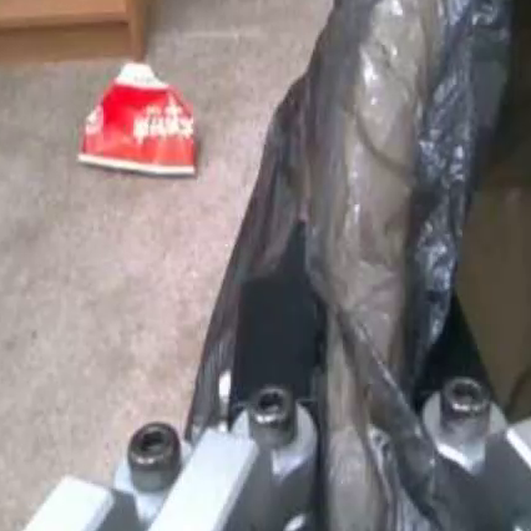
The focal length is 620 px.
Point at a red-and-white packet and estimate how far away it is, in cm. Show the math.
Location: (140, 130)
Endpoints: (91, 112), (194, 125)
Span in the image = sqrt((194 - 91)^2 + (125 - 112)^2) = 104 px
Actual span: about 14.8 cm
Depth = focal length * actual span / span in the image = 620 * 14.8 / 104 = 88.2 cm
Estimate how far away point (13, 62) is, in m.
1.011
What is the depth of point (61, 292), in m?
0.740
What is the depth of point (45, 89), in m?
0.968
